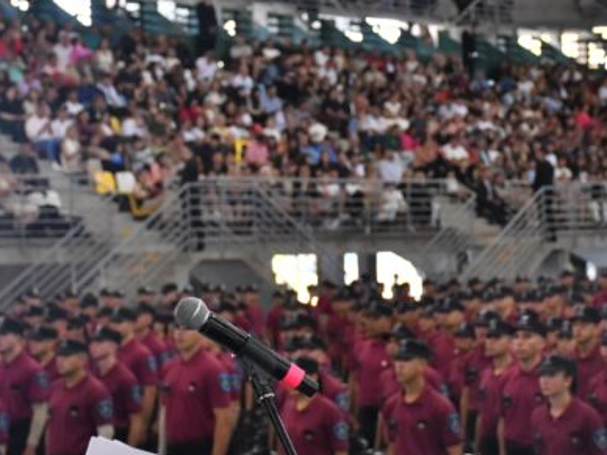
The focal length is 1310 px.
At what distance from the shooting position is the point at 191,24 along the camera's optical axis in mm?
25783

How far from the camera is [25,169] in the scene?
59.2 feet

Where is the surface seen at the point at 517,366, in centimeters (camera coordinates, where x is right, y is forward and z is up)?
(149, 904, -97)

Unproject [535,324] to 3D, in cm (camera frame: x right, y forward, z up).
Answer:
(168, 937, -70)

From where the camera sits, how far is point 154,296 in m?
15.3

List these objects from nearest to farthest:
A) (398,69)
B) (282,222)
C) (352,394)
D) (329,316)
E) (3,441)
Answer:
(3,441)
(352,394)
(329,316)
(282,222)
(398,69)

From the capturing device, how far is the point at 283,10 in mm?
28053

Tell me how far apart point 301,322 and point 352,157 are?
1092 centimetres

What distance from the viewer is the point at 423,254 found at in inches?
850

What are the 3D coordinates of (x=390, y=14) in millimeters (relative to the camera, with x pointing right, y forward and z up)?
(1959, 29573, 4786)

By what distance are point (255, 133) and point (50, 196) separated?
17.2 ft

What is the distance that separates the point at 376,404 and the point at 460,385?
771mm

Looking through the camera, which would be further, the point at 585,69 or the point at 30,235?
the point at 585,69

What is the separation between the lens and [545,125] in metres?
28.0

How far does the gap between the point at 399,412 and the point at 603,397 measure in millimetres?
1886

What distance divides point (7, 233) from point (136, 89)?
208 inches

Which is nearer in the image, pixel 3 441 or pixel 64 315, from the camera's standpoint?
pixel 3 441

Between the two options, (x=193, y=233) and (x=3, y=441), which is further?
(x=193, y=233)

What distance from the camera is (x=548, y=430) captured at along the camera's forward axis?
7.61m

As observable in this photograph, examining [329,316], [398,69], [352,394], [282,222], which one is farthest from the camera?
[398,69]

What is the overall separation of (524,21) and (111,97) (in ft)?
52.6

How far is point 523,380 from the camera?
28.7ft

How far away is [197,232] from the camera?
18695 millimetres
